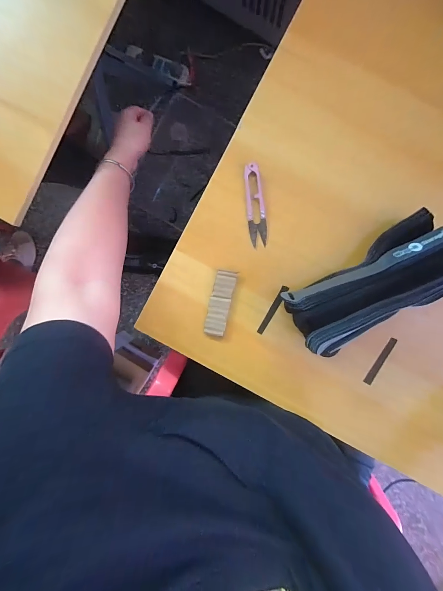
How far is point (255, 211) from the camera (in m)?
0.353
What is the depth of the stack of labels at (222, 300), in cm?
36.9
